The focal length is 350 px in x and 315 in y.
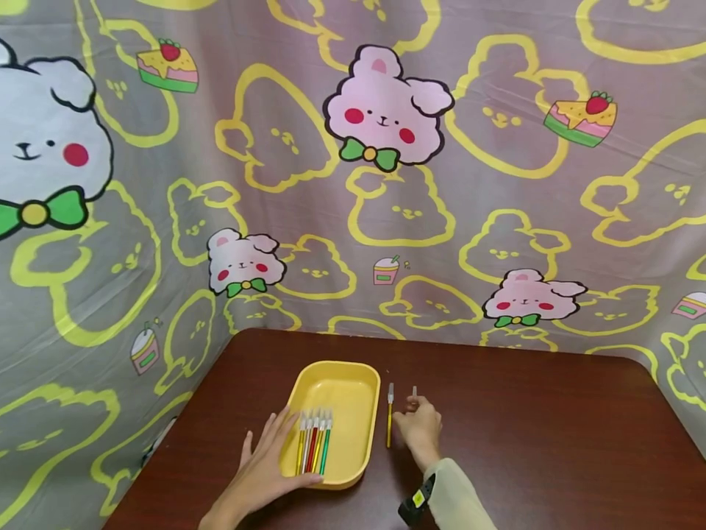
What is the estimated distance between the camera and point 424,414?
0.56 meters

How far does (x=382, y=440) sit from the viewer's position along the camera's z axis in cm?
64.8

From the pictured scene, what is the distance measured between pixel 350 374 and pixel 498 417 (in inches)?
12.22

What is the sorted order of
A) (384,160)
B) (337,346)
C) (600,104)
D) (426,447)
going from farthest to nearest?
(337,346) > (384,160) > (426,447) > (600,104)

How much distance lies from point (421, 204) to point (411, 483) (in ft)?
1.76

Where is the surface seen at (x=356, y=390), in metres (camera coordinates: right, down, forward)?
(0.008, 0.271, 0.683)

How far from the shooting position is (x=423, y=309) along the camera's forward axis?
0.79m

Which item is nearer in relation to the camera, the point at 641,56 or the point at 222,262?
the point at 641,56

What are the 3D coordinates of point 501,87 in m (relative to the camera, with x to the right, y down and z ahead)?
(0.207, -0.275, 0.460)

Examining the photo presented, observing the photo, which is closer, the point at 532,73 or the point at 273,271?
the point at 532,73

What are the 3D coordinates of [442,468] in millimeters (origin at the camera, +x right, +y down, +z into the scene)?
(122, 308, 460)

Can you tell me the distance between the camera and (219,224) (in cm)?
73.0

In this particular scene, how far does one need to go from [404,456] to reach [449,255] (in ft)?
1.37

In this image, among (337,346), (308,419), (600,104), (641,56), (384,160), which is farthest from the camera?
(337,346)

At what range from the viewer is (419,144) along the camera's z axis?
53.0 centimetres

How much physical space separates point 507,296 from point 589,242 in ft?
0.69

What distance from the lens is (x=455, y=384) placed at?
734mm

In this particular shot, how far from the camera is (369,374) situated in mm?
689

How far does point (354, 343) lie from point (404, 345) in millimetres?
126

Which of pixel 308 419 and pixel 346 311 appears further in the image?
pixel 346 311

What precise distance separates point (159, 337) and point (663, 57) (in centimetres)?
79.8

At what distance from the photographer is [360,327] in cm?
85.7

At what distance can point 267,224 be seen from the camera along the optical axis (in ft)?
2.37
